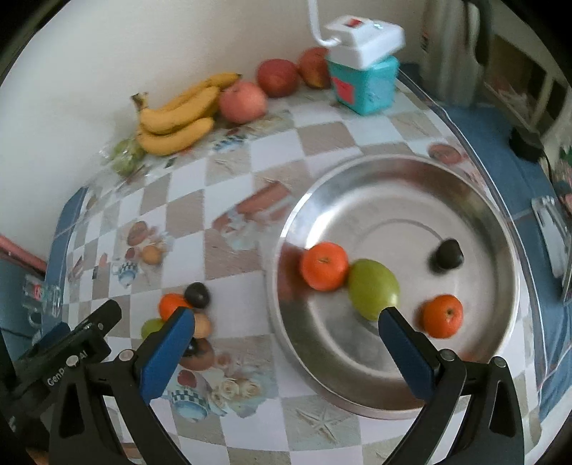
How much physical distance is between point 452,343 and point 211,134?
41.5 cm

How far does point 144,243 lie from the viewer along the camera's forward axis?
263 mm

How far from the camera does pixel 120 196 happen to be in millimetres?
325

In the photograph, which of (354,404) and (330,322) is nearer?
(354,404)

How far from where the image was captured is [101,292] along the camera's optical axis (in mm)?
258

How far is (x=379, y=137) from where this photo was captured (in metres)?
0.229

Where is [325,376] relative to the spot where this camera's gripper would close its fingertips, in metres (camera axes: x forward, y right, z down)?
(0.008, 0.028, 0.058)

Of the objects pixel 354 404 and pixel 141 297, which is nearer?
pixel 354 404

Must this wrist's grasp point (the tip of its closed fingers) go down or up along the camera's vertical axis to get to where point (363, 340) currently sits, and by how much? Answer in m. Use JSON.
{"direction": "down", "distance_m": 0.041}

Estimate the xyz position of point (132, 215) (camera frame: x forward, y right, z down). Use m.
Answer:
(0.291, -0.246, -0.049)

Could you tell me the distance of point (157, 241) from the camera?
0.256m

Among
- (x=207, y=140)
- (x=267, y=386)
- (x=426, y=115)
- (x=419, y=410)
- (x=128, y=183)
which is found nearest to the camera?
(x=419, y=410)

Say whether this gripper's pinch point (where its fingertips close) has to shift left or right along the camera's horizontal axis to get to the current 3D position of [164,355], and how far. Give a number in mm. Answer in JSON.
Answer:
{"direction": "left", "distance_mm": 50}

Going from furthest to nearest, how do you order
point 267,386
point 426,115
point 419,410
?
point 426,115
point 267,386
point 419,410

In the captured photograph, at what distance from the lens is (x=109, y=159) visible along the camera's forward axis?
37.8cm

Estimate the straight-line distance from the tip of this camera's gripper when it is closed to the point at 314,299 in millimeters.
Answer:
57

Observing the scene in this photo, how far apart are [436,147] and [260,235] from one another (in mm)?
242

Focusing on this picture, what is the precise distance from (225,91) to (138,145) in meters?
0.207

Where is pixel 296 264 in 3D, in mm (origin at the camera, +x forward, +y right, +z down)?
(185, 10, 16)

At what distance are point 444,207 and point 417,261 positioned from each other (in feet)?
0.218

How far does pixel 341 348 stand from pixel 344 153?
203mm

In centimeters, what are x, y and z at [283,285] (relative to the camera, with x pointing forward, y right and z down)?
(17.1, -0.1, 3.1)

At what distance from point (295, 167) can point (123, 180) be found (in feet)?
1.213

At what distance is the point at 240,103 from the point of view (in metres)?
0.257

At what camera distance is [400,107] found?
243mm

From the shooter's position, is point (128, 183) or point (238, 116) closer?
point (238, 116)

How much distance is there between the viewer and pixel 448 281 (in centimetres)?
15.7
